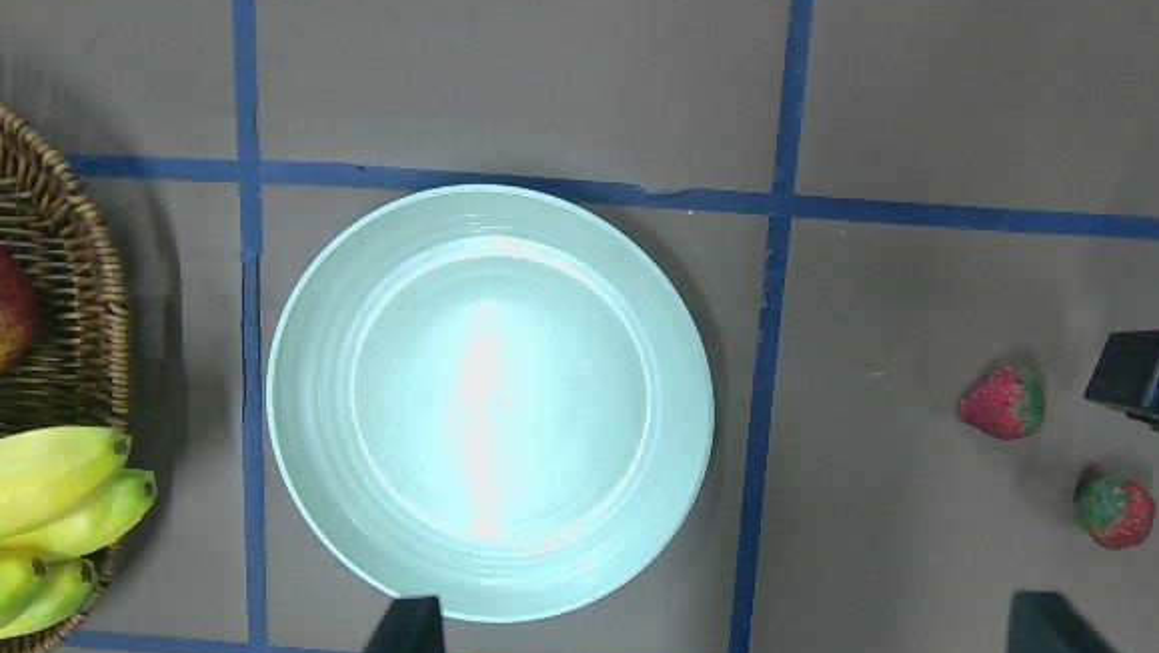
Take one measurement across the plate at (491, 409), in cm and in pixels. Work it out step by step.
Real size ≈ 19.8 cm
Edges: (280, 327), (702, 477)
Size in pixels = √((702 − 280)² + (477 − 327)²) = 448 px
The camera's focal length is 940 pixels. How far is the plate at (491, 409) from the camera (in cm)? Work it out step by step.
Depth = focal length × real size ÷ size in pixels = 940 × 19.8 ÷ 448 = 41.5 cm
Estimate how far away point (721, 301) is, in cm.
42.7
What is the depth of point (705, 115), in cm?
41.0
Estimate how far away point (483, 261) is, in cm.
41.6
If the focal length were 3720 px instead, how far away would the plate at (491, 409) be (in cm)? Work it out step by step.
Depth = focal length × real size ÷ size in pixels = 3720 × 19.8 ÷ 448 = 164.4 cm
